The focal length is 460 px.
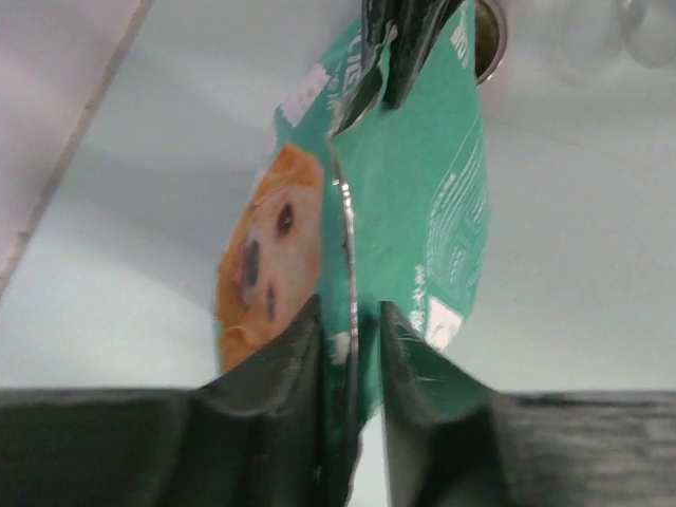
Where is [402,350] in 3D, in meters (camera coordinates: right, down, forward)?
(0.014, 0.021, 0.099)

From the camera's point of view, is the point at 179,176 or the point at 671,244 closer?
the point at 671,244

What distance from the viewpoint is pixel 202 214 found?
0.512m

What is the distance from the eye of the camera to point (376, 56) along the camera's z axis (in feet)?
0.404

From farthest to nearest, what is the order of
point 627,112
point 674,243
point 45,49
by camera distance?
point 45,49
point 627,112
point 674,243

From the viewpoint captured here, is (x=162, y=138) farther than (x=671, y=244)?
Yes

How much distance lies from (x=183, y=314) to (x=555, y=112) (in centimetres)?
44.4

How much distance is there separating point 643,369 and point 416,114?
0.380m

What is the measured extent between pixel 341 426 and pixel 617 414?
3.46 inches

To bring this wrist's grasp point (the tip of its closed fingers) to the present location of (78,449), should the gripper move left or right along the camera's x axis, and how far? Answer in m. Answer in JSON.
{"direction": "left", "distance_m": 0.023}

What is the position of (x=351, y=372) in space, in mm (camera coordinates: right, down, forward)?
(3, 30, 115)

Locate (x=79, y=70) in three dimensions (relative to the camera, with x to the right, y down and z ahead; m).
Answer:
(-0.308, -0.219, 0.554)

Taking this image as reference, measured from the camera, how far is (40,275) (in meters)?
0.543

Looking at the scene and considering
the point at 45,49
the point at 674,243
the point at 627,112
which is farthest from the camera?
the point at 45,49

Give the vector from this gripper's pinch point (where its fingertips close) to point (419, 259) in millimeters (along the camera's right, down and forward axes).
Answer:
(27, -16, 27)

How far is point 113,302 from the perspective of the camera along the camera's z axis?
0.517m

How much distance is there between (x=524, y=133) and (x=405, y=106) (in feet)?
1.160

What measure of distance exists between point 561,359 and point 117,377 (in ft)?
1.500

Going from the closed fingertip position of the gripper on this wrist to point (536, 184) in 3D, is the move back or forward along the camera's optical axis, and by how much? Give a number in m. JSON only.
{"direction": "forward", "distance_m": 0.295}

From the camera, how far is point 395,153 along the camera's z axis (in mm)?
149

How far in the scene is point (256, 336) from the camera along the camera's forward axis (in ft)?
0.630

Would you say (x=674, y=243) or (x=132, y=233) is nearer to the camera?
(x=674, y=243)

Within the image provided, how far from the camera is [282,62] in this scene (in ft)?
1.720

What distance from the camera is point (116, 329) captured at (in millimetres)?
511

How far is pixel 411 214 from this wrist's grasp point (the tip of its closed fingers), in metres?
0.042

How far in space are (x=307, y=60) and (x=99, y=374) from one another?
418 mm

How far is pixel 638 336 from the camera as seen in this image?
0.404 metres
